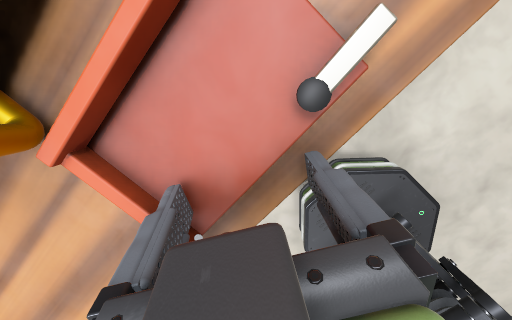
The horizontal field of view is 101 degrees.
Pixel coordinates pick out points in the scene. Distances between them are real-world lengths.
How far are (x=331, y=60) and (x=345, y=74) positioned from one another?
0.037ft

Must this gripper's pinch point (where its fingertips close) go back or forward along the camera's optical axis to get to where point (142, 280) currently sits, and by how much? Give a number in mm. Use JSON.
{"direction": "back", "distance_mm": 70}

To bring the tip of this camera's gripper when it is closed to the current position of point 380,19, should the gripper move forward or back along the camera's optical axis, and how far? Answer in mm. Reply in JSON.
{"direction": "back", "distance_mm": 47}

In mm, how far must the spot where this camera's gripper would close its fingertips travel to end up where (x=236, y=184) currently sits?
7

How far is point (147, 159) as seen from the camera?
15.5 cm

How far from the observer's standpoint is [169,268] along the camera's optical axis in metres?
0.049

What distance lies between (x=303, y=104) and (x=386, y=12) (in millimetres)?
61

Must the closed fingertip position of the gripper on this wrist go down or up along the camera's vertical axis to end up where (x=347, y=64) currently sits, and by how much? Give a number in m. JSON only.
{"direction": "up", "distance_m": 0.071}

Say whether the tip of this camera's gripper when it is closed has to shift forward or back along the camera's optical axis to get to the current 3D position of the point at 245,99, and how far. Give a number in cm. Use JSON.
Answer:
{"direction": "back", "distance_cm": 1.9}

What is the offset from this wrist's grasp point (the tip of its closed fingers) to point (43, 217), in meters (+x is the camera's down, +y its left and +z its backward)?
(0.034, 0.185, -0.035)

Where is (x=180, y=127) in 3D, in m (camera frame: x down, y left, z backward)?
(-0.023, 0.052, -0.146)

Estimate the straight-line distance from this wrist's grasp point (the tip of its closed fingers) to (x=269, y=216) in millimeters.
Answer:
1051

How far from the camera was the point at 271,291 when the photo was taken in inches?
1.54

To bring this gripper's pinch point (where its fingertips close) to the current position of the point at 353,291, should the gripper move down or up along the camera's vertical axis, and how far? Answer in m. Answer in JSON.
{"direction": "down", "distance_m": 0.017}

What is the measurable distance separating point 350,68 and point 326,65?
1.3 cm

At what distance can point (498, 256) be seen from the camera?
3.742 ft

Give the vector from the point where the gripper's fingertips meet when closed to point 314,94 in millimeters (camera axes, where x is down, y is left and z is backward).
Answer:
(-55, -41, 36)

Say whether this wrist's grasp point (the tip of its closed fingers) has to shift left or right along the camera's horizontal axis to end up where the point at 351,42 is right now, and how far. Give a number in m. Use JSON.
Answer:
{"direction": "right", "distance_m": 0.059}

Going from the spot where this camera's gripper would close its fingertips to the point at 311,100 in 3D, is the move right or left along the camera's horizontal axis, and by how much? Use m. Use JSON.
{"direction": "right", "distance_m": 0.039}

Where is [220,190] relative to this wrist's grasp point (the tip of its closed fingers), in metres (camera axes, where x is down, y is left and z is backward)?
(0.005, 0.019, -0.001)
